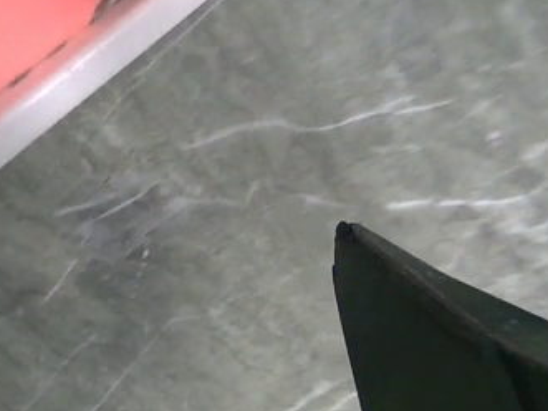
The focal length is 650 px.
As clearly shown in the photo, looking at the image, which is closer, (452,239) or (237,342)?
(237,342)

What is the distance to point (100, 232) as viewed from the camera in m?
0.241

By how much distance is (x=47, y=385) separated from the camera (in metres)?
0.243

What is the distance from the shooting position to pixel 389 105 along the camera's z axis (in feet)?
0.963

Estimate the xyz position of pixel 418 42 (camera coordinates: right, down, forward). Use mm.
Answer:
(63, -72, 294)

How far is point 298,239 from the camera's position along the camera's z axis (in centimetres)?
28.5

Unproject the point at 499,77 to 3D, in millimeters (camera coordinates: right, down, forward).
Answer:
(105, -61, 321)

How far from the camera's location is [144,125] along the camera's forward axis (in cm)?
24.1

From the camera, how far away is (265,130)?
0.266 metres

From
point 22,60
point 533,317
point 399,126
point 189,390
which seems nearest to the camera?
point 533,317

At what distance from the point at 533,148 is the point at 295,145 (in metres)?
0.135

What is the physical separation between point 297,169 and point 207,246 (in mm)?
50

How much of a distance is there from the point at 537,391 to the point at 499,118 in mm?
272

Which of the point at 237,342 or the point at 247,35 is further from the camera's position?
the point at 237,342

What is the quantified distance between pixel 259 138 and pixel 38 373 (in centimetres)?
12.6

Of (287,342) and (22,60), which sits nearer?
(22,60)

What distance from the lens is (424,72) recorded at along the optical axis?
29.9 cm

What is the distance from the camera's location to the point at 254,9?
9.98 inches

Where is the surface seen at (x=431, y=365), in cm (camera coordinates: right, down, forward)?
(2.2, 2.3, 9.9)

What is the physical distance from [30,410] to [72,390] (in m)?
0.017

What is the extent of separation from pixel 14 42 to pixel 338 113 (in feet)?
0.510

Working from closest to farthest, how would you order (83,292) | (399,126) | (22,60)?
(22,60), (83,292), (399,126)

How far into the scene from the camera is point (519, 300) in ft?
1.169
